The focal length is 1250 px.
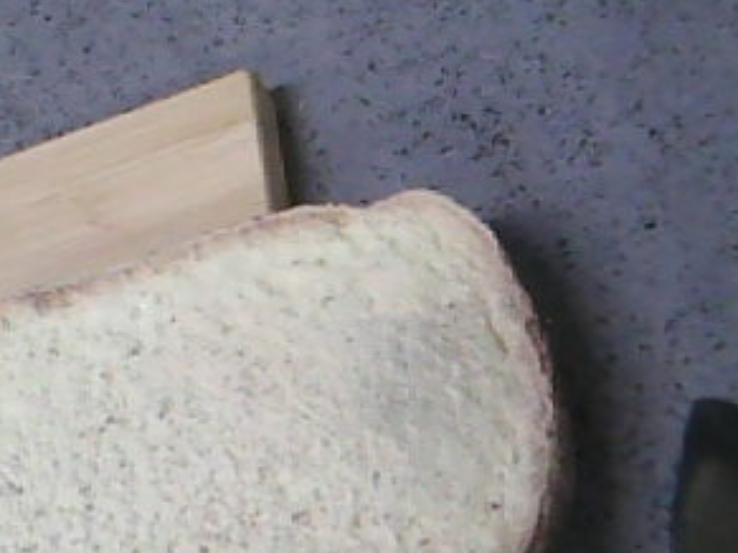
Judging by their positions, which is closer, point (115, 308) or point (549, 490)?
point (549, 490)

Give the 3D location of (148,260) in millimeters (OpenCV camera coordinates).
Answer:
(-53, -4, 298)

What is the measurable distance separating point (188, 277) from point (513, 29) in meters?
0.117

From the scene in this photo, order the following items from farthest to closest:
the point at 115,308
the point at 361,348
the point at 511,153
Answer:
the point at 511,153 > the point at 115,308 > the point at 361,348

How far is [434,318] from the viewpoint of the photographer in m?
0.266

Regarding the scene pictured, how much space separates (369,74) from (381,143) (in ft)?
0.085

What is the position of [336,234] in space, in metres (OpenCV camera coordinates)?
(-0.008, -0.010, 0.284)

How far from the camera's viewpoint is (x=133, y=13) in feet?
1.307

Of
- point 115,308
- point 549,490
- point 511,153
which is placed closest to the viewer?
point 549,490

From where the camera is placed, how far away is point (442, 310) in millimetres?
266

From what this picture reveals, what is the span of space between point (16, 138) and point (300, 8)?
0.099 m

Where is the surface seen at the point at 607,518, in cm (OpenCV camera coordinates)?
(4.9, 4.9, 26.6)

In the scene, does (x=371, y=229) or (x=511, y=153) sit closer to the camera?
(x=371, y=229)

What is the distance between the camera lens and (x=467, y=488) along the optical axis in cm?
24.5

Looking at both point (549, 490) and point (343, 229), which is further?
point (343, 229)

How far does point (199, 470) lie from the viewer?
266mm

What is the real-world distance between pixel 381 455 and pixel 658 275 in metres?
0.081

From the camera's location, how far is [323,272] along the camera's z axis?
28.1 cm

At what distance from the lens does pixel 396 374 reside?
262 millimetres

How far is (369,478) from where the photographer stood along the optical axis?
0.253 meters

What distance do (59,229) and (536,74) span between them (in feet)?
0.443

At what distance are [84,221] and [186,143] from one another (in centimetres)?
3.5

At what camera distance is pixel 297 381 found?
0.269 m
